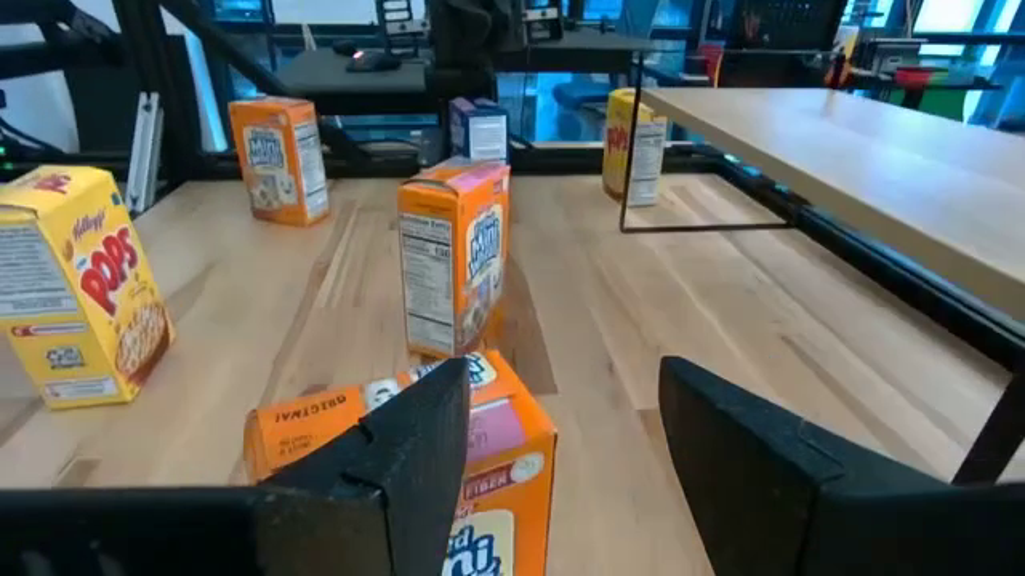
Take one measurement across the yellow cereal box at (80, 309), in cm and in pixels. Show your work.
Real size: about 13.4 cm
Edge pixels: (27, 174), (117, 402)
Size in the image = sqrt((117 - 27)^2 + (402 - 174)^2) = 245 px
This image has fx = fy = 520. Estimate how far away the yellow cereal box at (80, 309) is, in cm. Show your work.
Depth = focal length * real size / size in the image = 520 * 13.4 / 245 = 28.4 cm
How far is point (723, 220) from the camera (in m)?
0.599
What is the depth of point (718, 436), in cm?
8.0
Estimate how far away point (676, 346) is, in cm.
37.8
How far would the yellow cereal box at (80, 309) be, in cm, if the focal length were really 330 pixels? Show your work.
Depth = focal length * real size / size in the image = 330 * 13.4 / 245 = 18.0 cm
